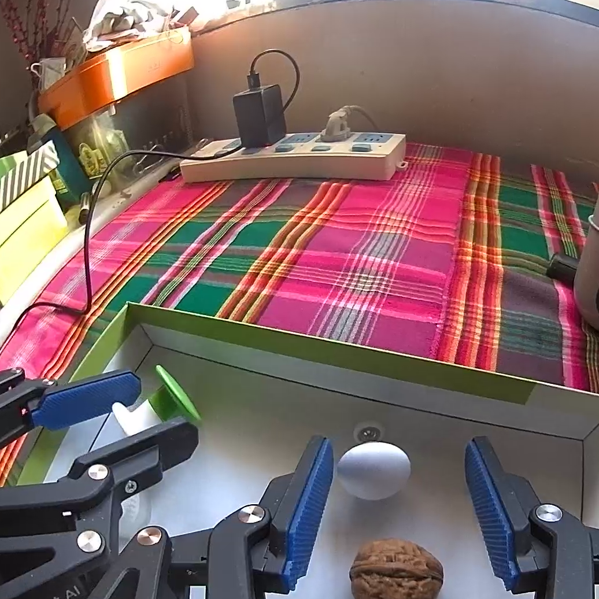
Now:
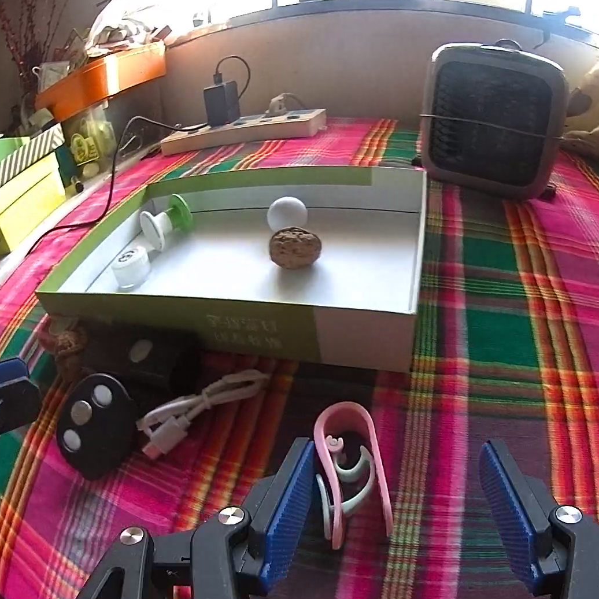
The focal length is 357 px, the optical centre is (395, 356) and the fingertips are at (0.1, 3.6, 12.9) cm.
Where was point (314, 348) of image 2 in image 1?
out of view
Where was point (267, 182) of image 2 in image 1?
[330, 356]
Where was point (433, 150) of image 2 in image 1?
out of view
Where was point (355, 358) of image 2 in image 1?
out of view
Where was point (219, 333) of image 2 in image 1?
out of view
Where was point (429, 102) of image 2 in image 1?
out of view
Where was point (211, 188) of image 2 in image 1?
[229, 340]
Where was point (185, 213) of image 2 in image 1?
[182, 403]
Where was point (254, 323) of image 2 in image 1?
out of view
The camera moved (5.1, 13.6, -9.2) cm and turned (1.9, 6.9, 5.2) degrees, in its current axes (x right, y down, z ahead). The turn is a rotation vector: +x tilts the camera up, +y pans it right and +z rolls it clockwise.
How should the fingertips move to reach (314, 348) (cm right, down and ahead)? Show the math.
Match in image 1: out of view, so can't triangulate
Depth by eye ≈ 14.4 cm
Right of the camera = (x - centre x) · depth / focal length = (314 - 395) · 14.4 / 357 = -3.3 cm
Down from the camera = (y - centre y) · depth / focal length = (348 - 356) · 14.4 / 357 = -0.3 cm
From the fingertips = (right, down, depth) - fingertips = (-3.3, -0.3, 14.4) - (0.1, 3.6, 12.9) = (-3.4, -3.9, 1.5) cm
Between the fingers? no
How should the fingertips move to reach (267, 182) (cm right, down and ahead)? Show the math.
Match in image 1: (330, 356)
Lens distortion: too large to triangulate
Depth by eye ≈ 22.7 cm
Right of the camera ≈ -9.3 cm
Down from the camera ≈ -12.7 cm
From the fingertips = (right, down, depth) - fingertips = (-9.3, -12.7, 22.7) - (0.1, 3.6, 12.9) = (-9.4, -16.3, 9.8) cm
Between the fingers? no
